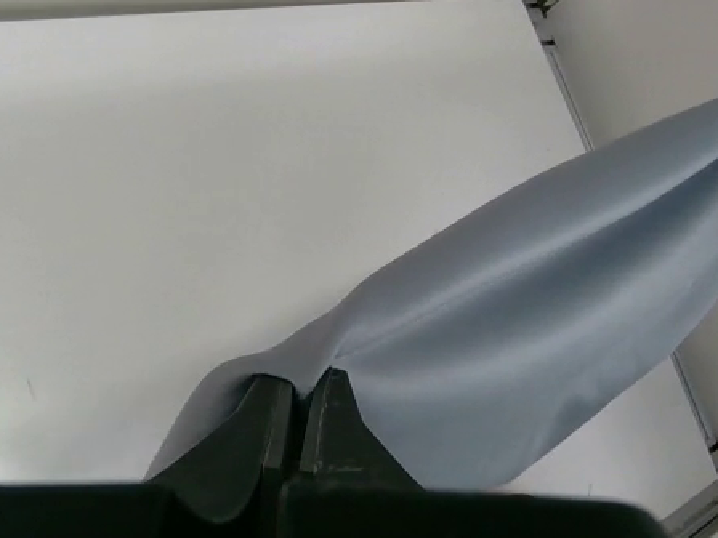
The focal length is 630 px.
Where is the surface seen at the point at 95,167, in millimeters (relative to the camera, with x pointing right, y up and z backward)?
(-230, 89, -545)

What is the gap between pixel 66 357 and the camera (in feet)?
1.603

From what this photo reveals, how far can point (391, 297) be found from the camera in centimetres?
17.6

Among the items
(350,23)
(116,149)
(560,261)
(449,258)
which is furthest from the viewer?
(350,23)

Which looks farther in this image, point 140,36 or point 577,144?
point 577,144

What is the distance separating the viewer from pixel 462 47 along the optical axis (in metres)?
0.813

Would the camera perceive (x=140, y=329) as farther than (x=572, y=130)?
No

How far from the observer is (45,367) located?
0.479m

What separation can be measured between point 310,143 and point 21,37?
27.9 cm

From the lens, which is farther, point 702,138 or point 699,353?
point 699,353

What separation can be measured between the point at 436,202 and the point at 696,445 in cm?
47.1

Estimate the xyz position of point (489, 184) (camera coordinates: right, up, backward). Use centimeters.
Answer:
(15.5, 9.9, -76.7)

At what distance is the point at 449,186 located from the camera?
2.411 feet

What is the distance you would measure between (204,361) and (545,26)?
0.715m

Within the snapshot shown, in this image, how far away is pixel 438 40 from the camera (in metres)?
0.796

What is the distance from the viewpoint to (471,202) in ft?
2.444

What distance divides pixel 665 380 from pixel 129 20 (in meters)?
0.756

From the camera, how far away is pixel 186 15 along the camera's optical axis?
0.634 meters

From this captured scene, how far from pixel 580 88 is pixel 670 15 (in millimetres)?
149

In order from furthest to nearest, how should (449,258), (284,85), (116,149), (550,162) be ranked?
1. (550,162)
2. (284,85)
3. (116,149)
4. (449,258)

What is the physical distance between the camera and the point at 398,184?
0.699 meters

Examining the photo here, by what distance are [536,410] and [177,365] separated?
1.185 feet

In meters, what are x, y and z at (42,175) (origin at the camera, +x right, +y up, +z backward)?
(-0.267, 0.079, -0.521)
